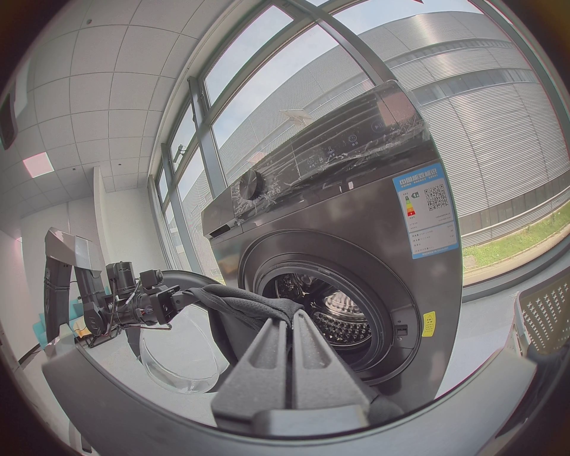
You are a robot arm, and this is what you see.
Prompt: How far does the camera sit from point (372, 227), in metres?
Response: 0.193 m

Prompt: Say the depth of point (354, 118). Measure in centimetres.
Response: 16.9 cm

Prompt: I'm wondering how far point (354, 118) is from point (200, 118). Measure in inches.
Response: 74.2 in

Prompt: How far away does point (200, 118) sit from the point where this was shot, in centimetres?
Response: 133.9 cm

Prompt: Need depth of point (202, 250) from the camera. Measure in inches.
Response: 80.7 in

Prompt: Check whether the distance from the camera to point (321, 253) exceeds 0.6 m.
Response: nope

